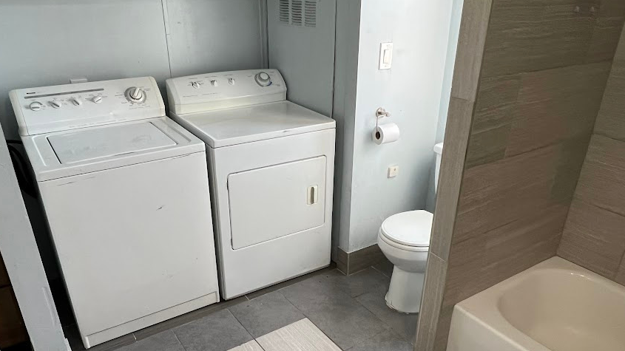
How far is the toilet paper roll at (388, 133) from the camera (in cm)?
236.3
